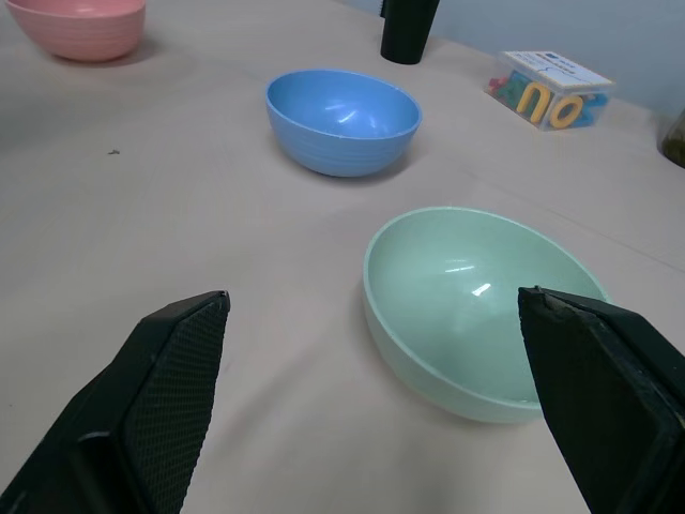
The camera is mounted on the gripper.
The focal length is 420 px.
Which one's further back, the spot at (630, 341) or the spot at (428, 434)?
=> spot at (428, 434)
Is the spot at (201, 394) at less than 0.04 m from the camera? (yes/no)
=> No.
how far apart the spot at (428, 434) and the spot at (445, 221)
I need it in m. Leave out the unit.
=> 0.129
From the camera's viewpoint, is the spot at (547, 395) closer in than the spot at (301, 494)? (yes/no)
=> Yes.
In terms of distance from the camera, does the spot at (39, 56) exceed the spot at (445, 221)? (yes/no)
=> Yes.
